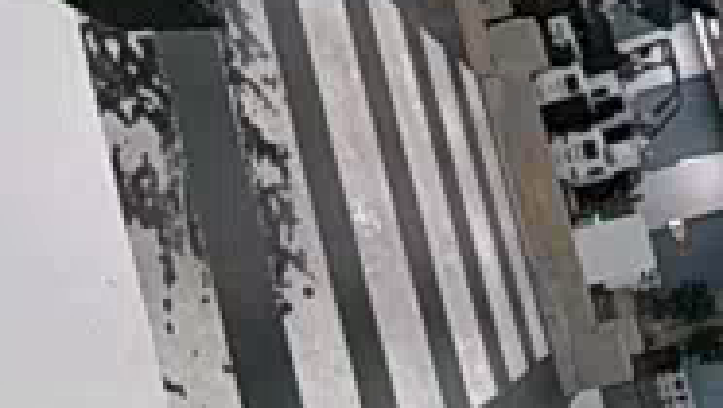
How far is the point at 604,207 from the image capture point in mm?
9587

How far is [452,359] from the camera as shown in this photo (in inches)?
156.72

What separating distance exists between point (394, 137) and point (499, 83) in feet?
10.576

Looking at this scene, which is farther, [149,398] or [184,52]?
[184,52]

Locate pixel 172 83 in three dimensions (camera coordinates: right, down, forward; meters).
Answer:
(-0.484, -0.318, 2.374)

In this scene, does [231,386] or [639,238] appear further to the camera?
[639,238]

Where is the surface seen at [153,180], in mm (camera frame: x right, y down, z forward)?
(-487, -55, 2164)

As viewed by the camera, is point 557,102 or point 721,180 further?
point 721,180

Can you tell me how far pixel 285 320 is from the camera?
2566 mm

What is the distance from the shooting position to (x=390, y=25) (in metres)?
4.594

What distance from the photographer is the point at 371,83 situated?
3967 millimetres

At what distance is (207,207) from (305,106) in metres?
0.905

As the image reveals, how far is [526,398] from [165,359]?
357.2cm

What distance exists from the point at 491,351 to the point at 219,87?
2643mm

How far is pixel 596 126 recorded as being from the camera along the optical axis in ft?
29.813

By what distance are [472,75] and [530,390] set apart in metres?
2.448

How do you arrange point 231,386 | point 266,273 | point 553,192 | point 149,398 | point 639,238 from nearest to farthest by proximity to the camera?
point 149,398 < point 231,386 < point 266,273 < point 553,192 < point 639,238

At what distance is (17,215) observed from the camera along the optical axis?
60.1 centimetres

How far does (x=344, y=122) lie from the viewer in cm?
348.9

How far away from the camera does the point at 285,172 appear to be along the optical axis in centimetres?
286.1

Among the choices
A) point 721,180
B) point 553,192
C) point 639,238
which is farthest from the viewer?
point 721,180

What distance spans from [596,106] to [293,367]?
7687mm

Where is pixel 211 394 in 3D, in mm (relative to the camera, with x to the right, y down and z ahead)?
(-348, 459, 2118)
